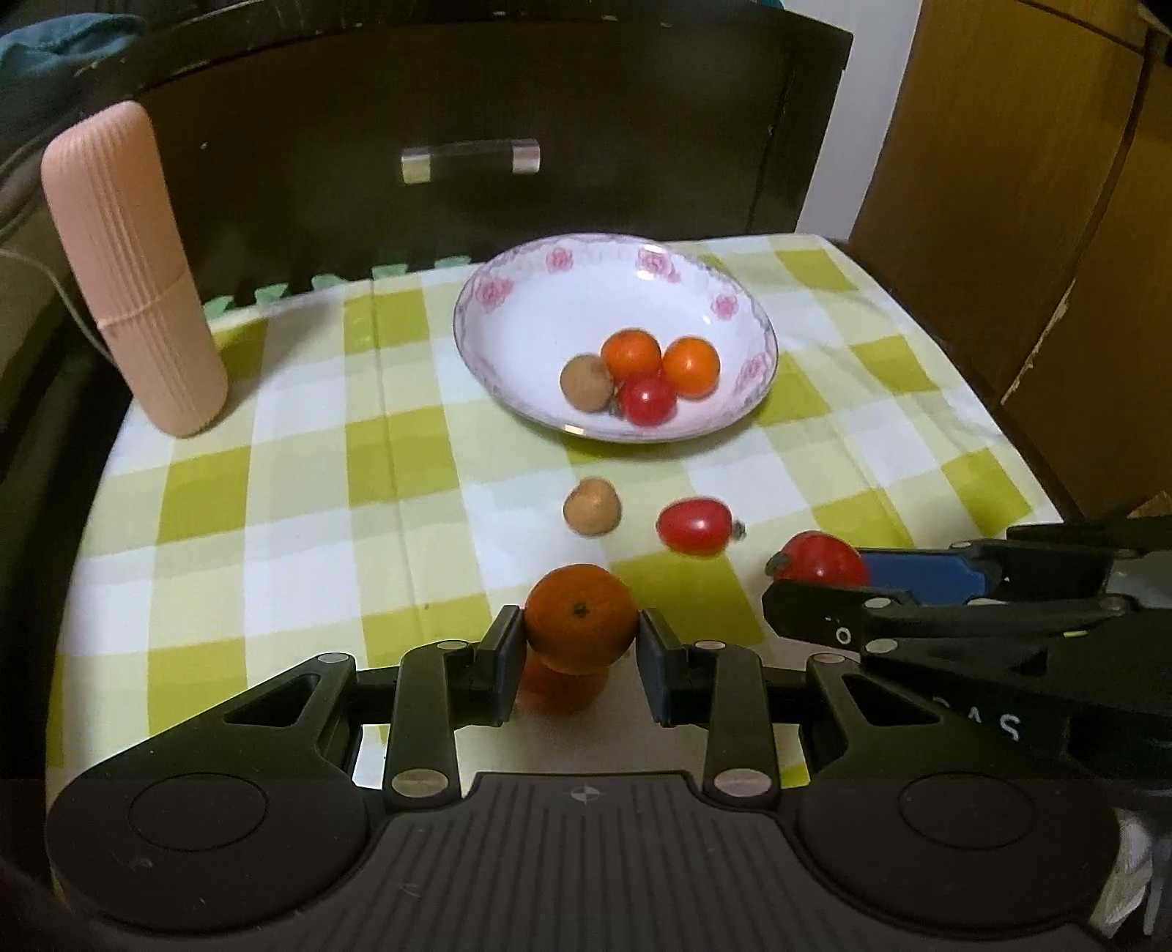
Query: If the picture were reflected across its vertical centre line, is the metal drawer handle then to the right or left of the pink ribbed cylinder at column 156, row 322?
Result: Left.
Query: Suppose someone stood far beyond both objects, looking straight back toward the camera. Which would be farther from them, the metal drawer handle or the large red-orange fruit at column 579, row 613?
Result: The large red-orange fruit.
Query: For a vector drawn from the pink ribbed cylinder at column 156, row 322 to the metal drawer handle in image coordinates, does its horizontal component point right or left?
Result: Right.
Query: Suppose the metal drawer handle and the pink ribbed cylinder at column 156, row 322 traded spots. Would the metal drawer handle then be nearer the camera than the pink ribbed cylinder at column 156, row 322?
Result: Yes.
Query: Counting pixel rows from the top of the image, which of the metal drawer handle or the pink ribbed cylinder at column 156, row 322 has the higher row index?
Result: The pink ribbed cylinder.
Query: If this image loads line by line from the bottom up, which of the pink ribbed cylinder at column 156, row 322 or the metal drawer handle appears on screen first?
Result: The pink ribbed cylinder.
